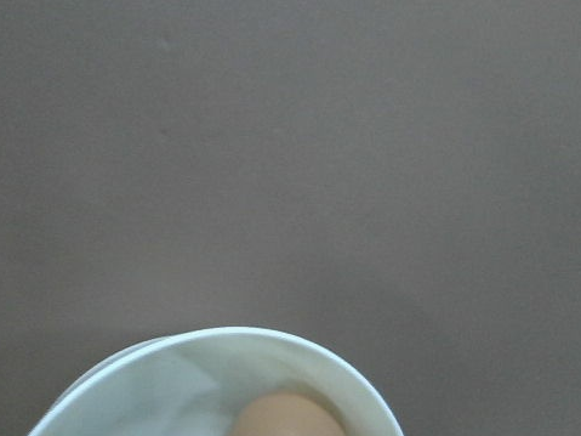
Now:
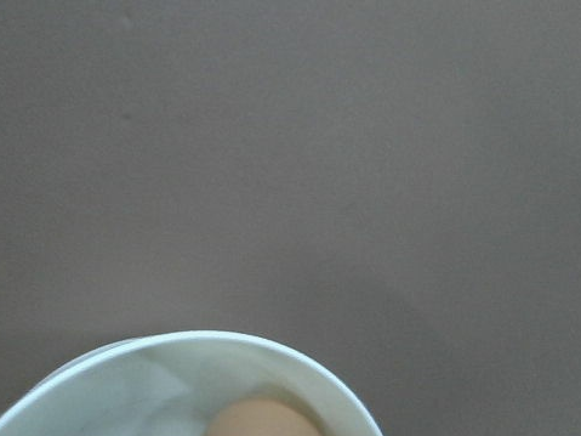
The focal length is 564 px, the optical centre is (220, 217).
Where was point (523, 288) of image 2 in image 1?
[528, 296]
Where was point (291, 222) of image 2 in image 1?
[312, 231]
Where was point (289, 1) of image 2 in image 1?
[312, 26]
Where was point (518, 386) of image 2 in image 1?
[523, 390]
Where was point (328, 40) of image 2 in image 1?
[347, 62]
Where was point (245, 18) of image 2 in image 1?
[272, 42]
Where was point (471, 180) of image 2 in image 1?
[479, 193]
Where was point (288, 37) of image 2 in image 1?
[310, 59]
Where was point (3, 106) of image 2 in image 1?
[52, 120]
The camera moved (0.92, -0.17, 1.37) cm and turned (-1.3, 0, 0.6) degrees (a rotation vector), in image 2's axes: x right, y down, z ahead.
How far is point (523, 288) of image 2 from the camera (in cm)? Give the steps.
In image 1: (528, 296)
Lens distortion: small
With the camera's turn undone = (528, 296) rotated by (1.3, 0, -0.6) degrees = (528, 280)
Parallax in y = 280 − 288 = -8 px, too small to triangulate
Depth by eye ≈ 22.4 cm
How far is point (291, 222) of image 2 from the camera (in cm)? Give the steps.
In image 1: (312, 231)
Lens distortion: small
With the camera's turn undone = (312, 231) rotated by (1.3, 0, -0.6) degrees = (312, 217)
Parallax in x = 312 − 291 = 21 px
Pixels from centre = 312 − 220 = 92 px
Depth = (focal length × move right − pixels from centre × move ahead) ÷ parallax = (564 × 0.92 − 92 × 1.37) ÷ 21 = (518.88 − 126.04) ÷ 21 = 392.84 ÷ 21 = 18.7 cm
